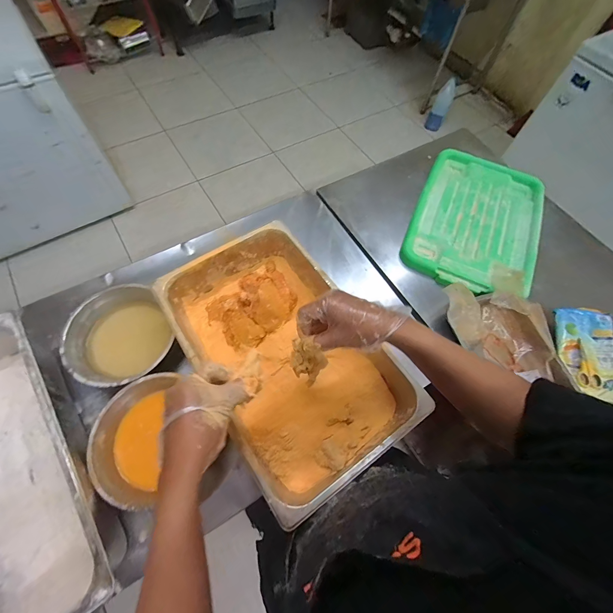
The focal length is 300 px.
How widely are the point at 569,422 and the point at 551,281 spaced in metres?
1.000

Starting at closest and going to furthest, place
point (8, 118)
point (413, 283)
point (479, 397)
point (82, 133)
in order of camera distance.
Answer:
point (479, 397) < point (413, 283) < point (8, 118) < point (82, 133)

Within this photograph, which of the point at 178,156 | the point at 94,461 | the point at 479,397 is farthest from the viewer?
the point at 178,156

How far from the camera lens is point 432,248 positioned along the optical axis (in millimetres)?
845

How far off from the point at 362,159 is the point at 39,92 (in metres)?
1.783

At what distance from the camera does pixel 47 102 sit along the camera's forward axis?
1.283 m

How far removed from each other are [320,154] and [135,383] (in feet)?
6.891

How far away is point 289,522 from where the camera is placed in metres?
0.455

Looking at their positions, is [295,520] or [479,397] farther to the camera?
[295,520]

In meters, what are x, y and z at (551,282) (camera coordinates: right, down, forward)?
(0.879, -0.085, 1.074)

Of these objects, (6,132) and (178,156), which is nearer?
(6,132)

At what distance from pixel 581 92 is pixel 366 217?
1.549m

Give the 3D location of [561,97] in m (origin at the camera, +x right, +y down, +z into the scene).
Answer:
(1.362, -1.112, 1.599)

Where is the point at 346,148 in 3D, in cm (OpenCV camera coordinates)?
(28.9, -114.7, 217.2)

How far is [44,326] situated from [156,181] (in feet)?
5.346

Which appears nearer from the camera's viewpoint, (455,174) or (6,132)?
(455,174)

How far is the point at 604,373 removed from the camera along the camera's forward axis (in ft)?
2.356

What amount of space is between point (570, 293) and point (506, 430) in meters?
0.986

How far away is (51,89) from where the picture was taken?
1.273 m

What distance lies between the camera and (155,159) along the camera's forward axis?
2178mm

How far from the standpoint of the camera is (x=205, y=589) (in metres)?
0.301

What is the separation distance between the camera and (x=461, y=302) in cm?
71.5

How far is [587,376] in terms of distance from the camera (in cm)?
71.6
